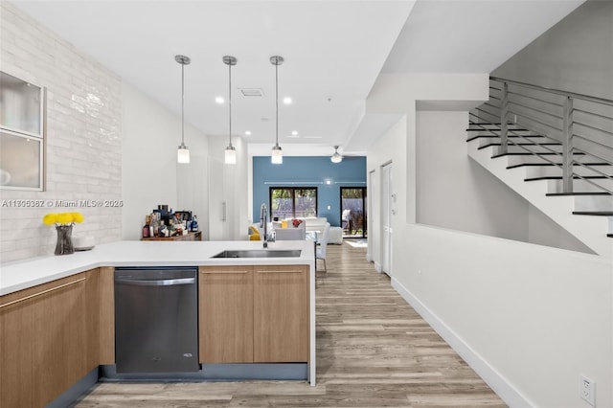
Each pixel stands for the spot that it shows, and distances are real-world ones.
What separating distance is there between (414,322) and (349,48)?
2.93m

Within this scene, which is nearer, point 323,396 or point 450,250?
point 323,396

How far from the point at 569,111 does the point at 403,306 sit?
2740mm

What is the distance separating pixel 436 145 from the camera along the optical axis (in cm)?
453

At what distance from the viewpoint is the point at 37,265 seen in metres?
2.06

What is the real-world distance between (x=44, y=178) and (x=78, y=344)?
133 cm

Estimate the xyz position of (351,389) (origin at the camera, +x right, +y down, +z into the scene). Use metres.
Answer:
(0.32, 1.34, 2.21)

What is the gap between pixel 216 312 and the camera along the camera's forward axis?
7.43ft

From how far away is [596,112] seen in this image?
370 centimetres

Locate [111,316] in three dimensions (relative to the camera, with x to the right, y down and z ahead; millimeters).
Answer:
(-1443, 833, 2264)

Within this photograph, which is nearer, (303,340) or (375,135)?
(303,340)

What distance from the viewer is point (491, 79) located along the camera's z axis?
419 cm

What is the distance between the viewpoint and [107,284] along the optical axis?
7.41 ft

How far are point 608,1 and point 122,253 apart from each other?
18.8ft

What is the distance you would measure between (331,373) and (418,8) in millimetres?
3212

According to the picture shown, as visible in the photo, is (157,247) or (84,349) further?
(157,247)

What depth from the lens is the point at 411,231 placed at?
405 cm

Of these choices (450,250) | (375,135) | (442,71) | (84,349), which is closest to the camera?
(84,349)

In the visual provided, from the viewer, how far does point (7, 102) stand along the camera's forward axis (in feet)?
7.04

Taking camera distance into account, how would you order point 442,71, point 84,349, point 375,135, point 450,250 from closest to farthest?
point 84,349, point 450,250, point 442,71, point 375,135

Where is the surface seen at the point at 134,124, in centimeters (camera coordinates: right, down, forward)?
(-208, -97, 369)

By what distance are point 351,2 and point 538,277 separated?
7.06ft

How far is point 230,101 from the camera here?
4.16 metres
